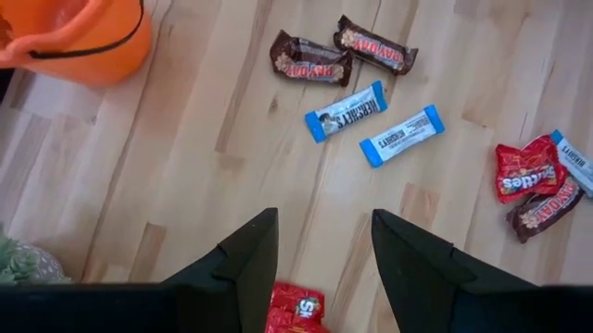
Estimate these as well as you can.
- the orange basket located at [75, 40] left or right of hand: Left
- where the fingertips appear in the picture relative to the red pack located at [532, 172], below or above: Below
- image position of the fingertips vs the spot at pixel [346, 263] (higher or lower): Higher
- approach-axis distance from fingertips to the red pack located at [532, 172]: 0.22 m
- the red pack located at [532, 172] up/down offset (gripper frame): Down 0.06 m
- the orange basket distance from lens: 0.20 m
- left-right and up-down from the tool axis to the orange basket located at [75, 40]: Left 0.16 m, up 0.07 m
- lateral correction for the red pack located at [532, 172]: Right 0.25 m
